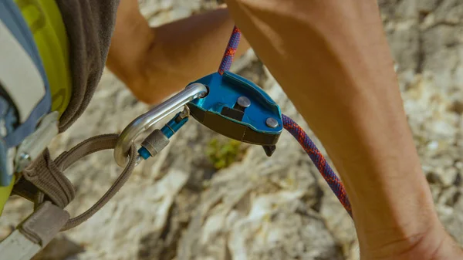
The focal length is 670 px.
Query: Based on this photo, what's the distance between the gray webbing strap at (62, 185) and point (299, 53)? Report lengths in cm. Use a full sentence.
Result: The straight-line distance between the gray webbing strap at (62, 185) and point (299, 53) is 24.4 centimeters.
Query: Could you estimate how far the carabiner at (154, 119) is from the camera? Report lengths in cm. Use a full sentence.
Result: The z-distance from the camera to the carabiner at (154, 119) is 62.5 centimeters.
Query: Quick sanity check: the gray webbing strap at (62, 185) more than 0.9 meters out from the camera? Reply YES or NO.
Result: NO
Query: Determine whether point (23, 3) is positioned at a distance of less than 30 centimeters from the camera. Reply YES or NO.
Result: NO
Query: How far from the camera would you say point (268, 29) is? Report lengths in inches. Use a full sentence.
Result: The distance between the lens and point (268, 29) is 22.6 inches.
